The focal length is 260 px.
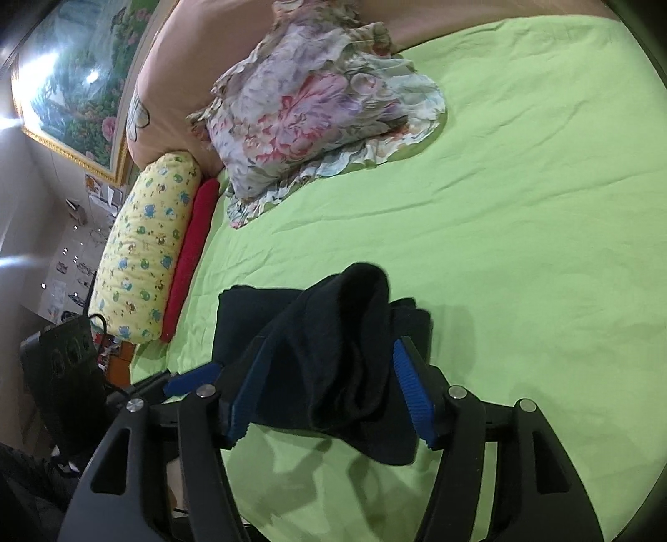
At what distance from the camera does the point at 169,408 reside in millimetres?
67

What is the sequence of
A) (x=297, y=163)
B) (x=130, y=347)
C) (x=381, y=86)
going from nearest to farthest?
(x=381, y=86), (x=297, y=163), (x=130, y=347)

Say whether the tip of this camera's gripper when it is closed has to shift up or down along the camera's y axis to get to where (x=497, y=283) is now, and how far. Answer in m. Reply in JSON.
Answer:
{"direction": "up", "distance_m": 0.030}

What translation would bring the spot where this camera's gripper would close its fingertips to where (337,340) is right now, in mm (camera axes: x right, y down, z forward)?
(2, 4, 28)

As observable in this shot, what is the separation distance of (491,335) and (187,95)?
619 mm

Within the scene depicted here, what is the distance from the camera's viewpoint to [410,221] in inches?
9.59

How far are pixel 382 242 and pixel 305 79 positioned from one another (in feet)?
0.78

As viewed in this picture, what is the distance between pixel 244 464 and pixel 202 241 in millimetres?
524

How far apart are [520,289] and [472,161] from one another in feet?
0.45

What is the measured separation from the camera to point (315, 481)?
0.20m

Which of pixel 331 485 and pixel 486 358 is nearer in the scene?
pixel 486 358

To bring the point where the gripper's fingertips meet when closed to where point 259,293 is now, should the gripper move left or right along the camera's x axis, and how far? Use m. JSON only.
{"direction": "left", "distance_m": 0.076}

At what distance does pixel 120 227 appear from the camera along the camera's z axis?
0.53 metres

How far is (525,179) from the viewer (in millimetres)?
163

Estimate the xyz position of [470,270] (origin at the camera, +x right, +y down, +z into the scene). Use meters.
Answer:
(0.110, -0.003, 0.183)

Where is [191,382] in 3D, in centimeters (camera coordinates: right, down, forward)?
(-11.6, 8.9, 17.8)

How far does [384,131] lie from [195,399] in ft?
1.10

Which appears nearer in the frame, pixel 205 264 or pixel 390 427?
pixel 390 427

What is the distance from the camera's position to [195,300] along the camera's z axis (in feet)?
1.72

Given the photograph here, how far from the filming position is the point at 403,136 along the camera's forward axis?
0.27 metres

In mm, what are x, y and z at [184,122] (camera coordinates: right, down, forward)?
(-337, -351, 443)

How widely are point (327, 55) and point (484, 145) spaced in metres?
0.22

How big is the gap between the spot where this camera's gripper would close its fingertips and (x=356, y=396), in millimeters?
58

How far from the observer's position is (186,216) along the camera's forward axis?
591 millimetres

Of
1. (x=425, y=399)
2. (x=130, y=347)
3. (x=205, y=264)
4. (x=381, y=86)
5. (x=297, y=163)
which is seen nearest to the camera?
(x=425, y=399)

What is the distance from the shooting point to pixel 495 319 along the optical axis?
155 millimetres

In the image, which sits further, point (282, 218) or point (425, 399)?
point (282, 218)
